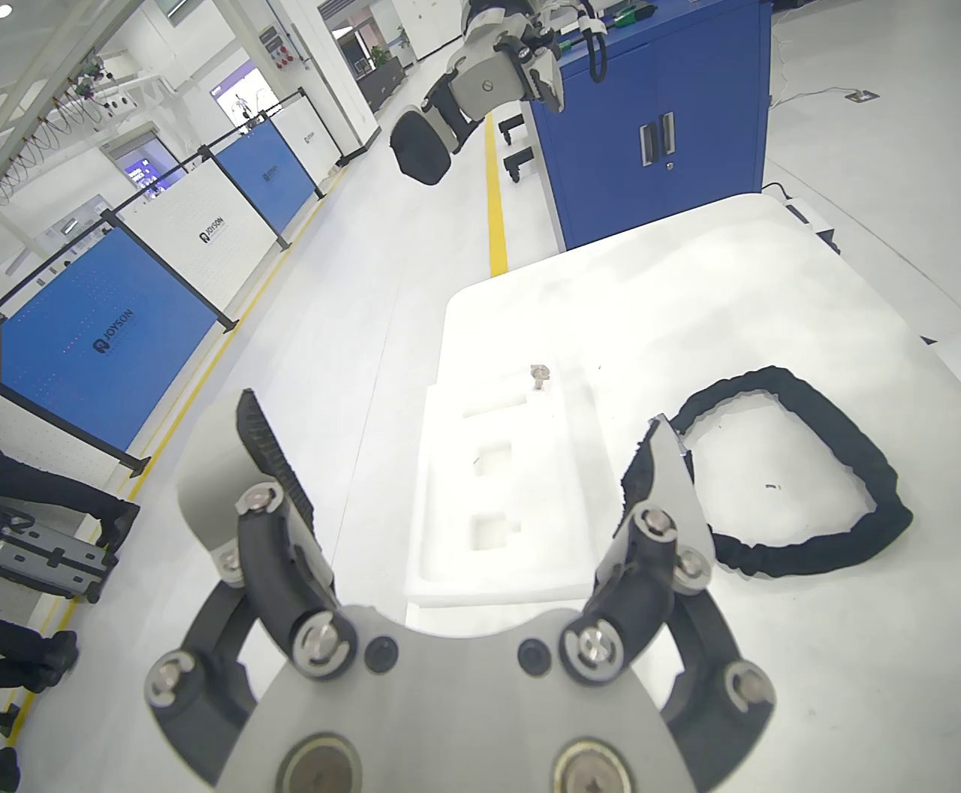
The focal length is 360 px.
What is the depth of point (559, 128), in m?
0.97
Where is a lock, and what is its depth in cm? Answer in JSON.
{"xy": [818, 480], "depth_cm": 31.3}
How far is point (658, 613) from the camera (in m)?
0.07
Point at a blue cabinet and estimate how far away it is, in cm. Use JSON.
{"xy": [661, 113], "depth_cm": 93.2}
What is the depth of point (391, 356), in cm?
188.9
